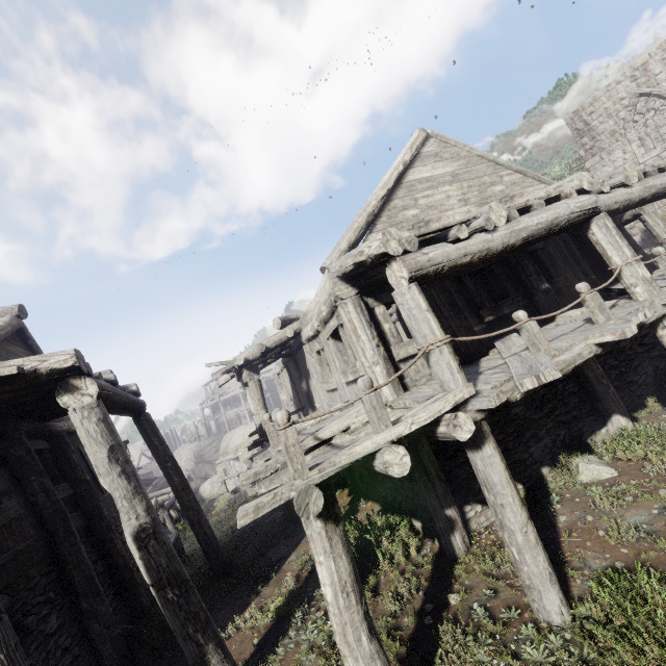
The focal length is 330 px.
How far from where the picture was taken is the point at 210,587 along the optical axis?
766cm

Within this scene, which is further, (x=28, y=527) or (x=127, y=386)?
(x=127, y=386)

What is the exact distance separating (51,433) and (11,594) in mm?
4666

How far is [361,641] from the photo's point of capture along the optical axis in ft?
11.2

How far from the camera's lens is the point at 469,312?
25.3 ft

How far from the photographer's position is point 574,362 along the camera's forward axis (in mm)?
4941

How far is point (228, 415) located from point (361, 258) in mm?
49433

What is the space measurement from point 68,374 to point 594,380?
10.4 meters

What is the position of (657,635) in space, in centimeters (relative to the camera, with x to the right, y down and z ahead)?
(333, 311, 342)

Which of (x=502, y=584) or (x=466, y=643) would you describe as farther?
(x=502, y=584)

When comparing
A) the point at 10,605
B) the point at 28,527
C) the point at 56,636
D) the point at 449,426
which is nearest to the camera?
the point at 449,426

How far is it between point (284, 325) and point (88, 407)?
6925mm

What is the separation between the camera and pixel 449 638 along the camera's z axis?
4.28 m

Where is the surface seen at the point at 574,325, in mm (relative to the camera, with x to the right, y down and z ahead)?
(4700, -152, 6469)

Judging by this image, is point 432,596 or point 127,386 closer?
point 432,596

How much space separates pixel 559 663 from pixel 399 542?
143 inches

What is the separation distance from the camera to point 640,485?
5.80 metres

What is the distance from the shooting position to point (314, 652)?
16.2 feet

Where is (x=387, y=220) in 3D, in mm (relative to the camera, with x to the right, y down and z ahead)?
(1360, -2811, 8289)

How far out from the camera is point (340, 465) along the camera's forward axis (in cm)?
370

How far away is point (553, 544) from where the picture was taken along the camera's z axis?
530 cm

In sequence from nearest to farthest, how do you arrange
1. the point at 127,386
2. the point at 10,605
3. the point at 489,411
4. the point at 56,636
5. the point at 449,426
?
the point at 449,426, the point at 489,411, the point at 10,605, the point at 56,636, the point at 127,386

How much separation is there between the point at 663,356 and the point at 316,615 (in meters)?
10.6
